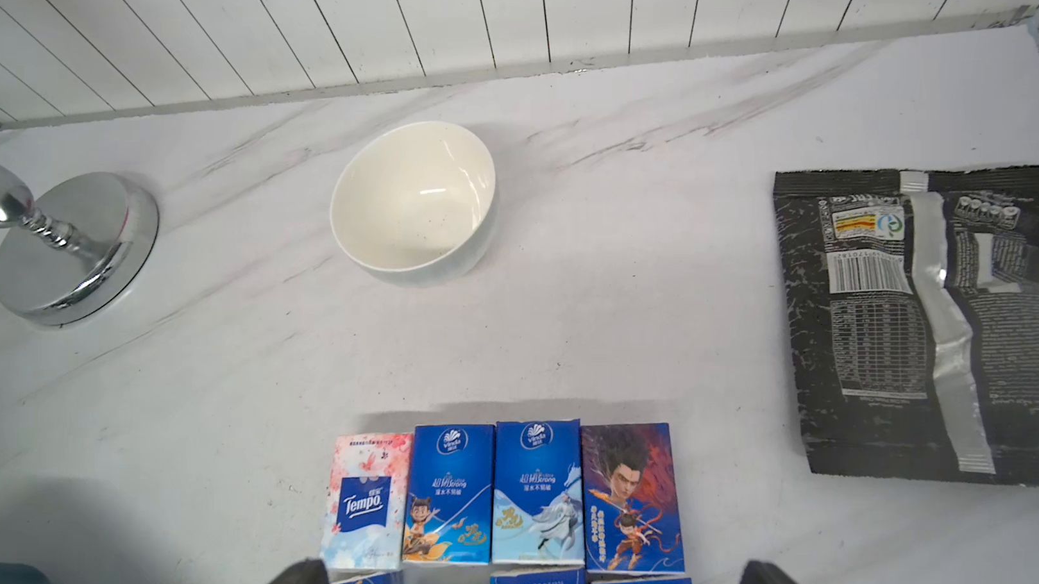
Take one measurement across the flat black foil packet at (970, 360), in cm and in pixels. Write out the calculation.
Physical span ≈ 20.0 cm
Edges: (965, 171), (974, 482)
Span in the image = √((974 - 965)² + (482 - 171)²) = 311 px
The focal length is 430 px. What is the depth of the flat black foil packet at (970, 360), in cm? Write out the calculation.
Distance from the camera = focal length · physical span / span in the image = 430 · 20.0 / 311 = 27.7 cm
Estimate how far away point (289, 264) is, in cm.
37.4
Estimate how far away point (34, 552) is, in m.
0.308
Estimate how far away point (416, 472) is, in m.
0.262
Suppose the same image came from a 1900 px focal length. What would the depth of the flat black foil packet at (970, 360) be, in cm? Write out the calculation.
Distance from the camera = focal length · physical span / span in the image = 1900 · 20.0 / 311 = 122.2 cm
